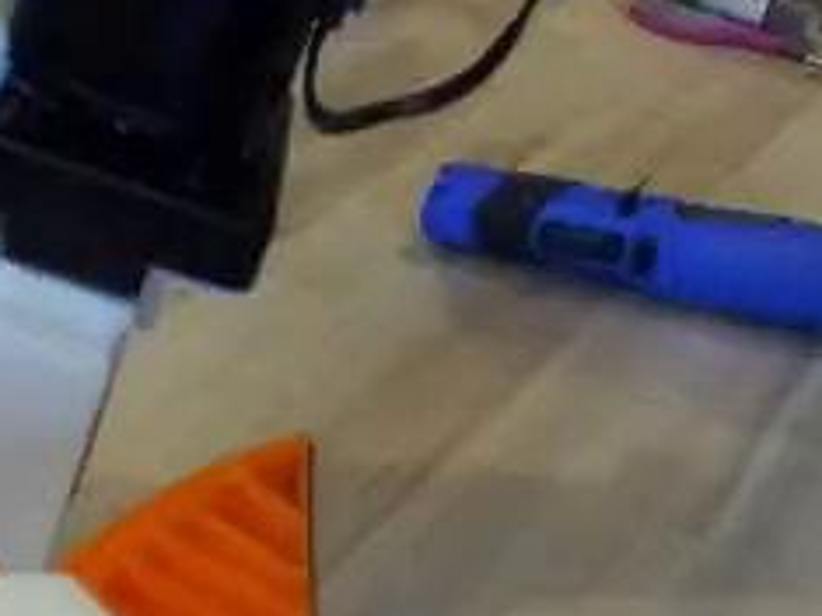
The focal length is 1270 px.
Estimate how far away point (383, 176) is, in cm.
64.0
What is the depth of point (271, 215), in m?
0.23
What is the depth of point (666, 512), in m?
0.45
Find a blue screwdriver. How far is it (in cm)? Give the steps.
Pixel: (760, 267)
Edge pixels: (673, 302), (692, 203)
Apparent span = √((692 - 673)² + (302 - 203)²) = 101 px
Actual span ≈ 4.3 cm
Depth = focal length · actual span / apparent span = 1270 · 4.3 / 101 = 54.1 cm
